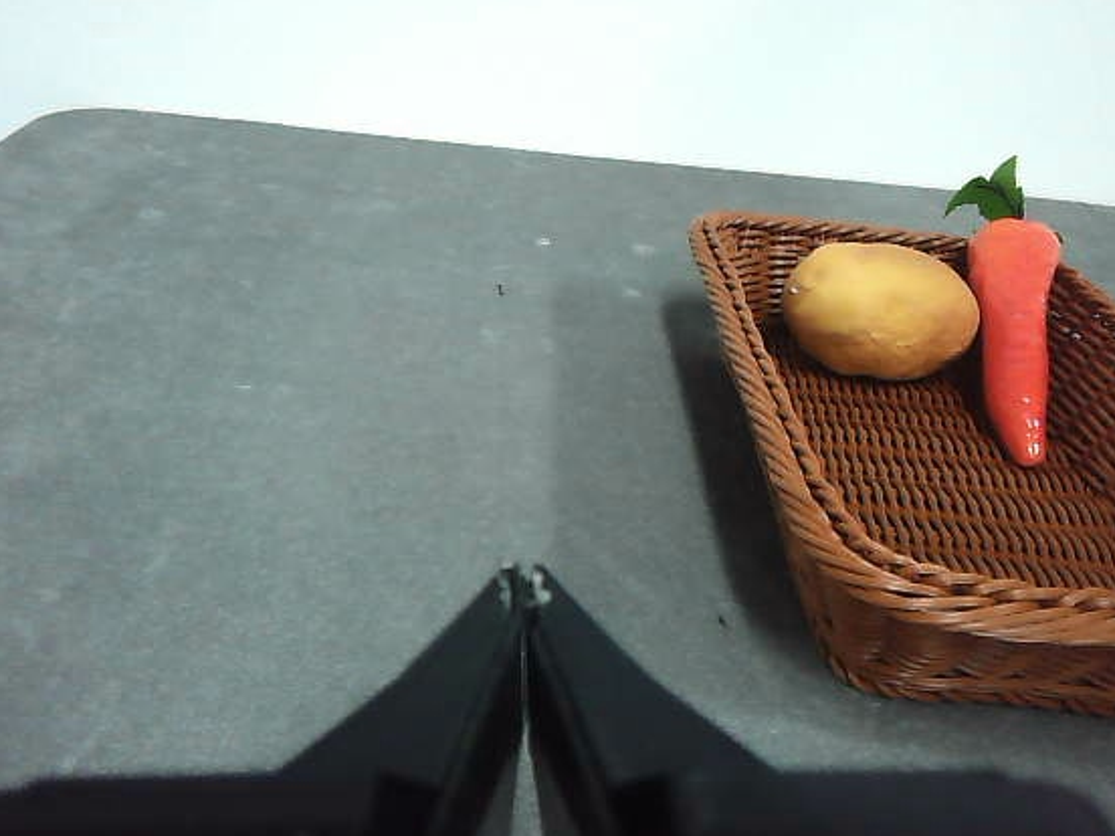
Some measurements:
gripper aperture needed for the potato?
A) 8.5 centimetres
B) 4.1 centimetres
A) 8.5 centimetres
